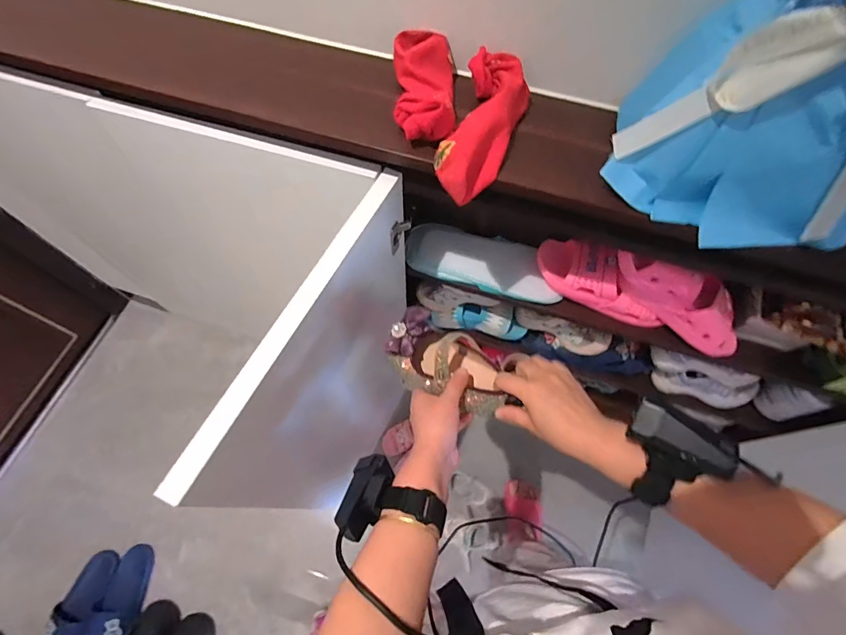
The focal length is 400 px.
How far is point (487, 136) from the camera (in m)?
0.428
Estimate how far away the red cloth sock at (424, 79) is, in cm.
46.5
